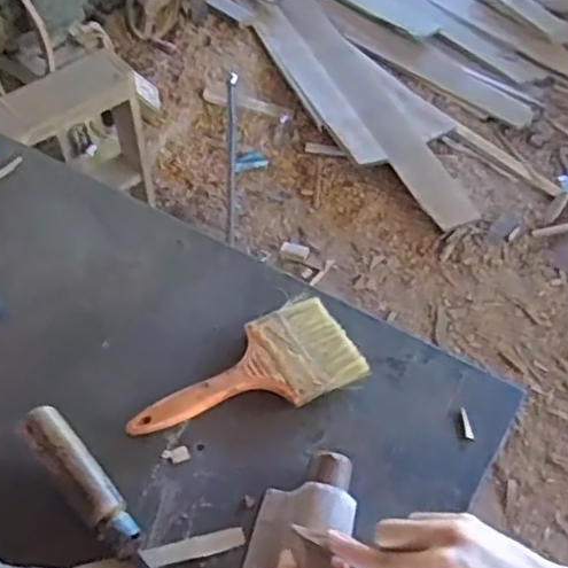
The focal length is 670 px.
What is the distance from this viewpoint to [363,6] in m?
2.431

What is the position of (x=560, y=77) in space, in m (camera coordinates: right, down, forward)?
(0.878, -0.655, 2.139)

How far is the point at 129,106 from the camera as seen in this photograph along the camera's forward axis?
4.288 ft

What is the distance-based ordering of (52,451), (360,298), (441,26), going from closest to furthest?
(52,451) < (360,298) < (441,26)

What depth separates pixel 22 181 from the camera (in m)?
0.724

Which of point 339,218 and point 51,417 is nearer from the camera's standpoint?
point 51,417

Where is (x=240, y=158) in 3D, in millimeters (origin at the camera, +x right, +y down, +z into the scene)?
(-124, -355, 1925)

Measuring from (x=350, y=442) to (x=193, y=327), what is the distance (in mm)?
175

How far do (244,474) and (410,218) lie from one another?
136.9 cm

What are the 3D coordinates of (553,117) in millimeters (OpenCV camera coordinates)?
(823, -507, 2054)

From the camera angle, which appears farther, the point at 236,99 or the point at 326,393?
the point at 236,99

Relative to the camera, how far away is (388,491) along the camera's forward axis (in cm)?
49.2

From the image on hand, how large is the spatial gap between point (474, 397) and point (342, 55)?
1.794 m

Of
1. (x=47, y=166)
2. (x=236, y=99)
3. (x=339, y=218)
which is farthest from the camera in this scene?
(x=236, y=99)

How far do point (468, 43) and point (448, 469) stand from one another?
81.22 inches

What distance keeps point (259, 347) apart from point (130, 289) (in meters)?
0.140

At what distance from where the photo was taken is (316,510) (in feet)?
1.481

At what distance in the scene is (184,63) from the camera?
6.959 ft

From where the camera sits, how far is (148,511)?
0.482 metres

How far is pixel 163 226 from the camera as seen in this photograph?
0.674 metres

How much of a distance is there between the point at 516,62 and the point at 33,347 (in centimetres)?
202.3

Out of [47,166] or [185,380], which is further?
[47,166]

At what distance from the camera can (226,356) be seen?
577 mm
